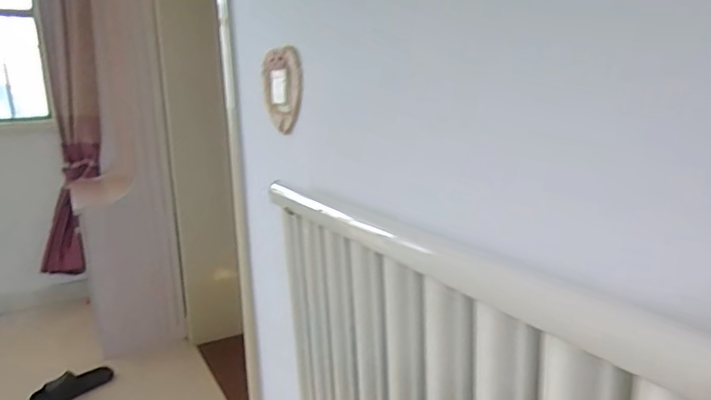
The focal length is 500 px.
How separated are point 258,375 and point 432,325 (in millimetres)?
976

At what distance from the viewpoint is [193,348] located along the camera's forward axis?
2288 millimetres

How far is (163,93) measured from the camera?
2.044 metres

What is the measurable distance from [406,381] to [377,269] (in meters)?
0.153

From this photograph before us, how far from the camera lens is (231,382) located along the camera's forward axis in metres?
1.960

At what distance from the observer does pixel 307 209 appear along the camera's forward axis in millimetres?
852

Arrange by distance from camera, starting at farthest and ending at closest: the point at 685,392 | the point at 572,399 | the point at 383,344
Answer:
the point at 383,344
the point at 572,399
the point at 685,392

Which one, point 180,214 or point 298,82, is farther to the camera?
point 180,214

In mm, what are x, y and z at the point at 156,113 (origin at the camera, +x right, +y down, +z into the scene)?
(-829, -361, 2085)

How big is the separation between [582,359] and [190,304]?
2.089 metres

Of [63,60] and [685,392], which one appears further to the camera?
[63,60]

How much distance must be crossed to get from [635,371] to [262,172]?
1015 millimetres

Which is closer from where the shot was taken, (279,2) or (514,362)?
(514,362)

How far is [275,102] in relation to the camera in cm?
101.8

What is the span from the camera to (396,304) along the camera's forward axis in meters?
0.655

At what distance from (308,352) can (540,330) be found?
0.599m

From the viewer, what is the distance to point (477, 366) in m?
0.534

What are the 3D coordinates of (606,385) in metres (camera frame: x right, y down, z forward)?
(0.199, 0.148, 0.399)

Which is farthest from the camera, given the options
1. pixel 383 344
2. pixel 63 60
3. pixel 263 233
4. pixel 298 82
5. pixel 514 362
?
pixel 63 60

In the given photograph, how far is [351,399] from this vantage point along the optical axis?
84.3 centimetres

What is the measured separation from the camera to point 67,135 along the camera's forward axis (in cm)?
254.0

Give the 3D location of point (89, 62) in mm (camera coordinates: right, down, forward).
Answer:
(-1362, -704, 2565)

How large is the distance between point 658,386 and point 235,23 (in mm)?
1130
